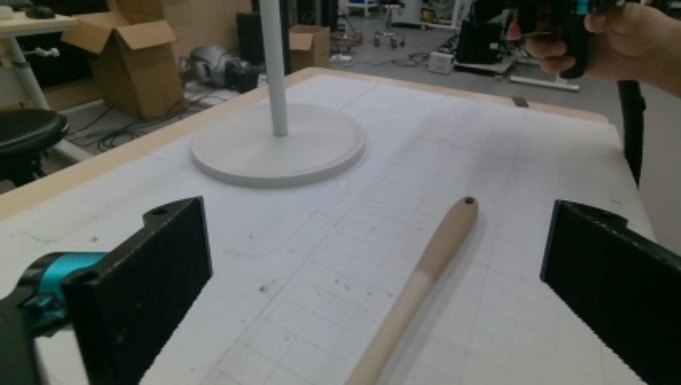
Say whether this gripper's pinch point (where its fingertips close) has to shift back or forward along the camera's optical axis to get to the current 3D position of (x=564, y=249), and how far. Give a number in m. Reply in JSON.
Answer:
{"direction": "back", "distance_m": 0.039}

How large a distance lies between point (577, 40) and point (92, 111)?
8.376 ft

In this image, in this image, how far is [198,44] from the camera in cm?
272.6

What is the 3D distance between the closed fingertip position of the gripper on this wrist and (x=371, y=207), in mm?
214

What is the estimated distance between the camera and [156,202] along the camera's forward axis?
0.327 m

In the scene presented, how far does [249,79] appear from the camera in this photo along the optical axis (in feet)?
7.554

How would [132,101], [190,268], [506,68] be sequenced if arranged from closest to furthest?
[190,268], [132,101], [506,68]

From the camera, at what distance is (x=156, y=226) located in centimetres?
7.3

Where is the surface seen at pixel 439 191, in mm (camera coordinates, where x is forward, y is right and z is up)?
(351, 99, 1)

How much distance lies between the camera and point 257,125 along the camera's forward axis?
449mm

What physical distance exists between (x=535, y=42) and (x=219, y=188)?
364mm

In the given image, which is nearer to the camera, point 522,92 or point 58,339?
point 58,339

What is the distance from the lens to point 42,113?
1021 millimetres

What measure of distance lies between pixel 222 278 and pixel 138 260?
0.654ft

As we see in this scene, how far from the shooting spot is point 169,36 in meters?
1.894

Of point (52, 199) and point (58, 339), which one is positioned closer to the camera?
point (58, 339)

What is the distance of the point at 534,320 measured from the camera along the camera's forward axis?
0.747 feet

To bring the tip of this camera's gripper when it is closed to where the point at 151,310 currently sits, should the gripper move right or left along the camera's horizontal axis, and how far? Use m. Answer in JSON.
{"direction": "left", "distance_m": 0.047}

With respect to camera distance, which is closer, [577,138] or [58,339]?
[58,339]

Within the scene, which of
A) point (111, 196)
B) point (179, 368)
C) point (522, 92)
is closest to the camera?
point (179, 368)

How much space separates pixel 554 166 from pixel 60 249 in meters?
0.492

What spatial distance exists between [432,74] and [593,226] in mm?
3060

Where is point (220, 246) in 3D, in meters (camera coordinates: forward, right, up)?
(0.279, -0.096, -0.043)

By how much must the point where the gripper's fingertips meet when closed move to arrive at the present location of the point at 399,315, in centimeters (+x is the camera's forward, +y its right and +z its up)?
(11.5, 2.9, -7.3)

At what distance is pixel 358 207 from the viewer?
32.6 centimetres

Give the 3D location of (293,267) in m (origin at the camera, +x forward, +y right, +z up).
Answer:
(0.262, -0.036, -0.056)

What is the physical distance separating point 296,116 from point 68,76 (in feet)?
7.894
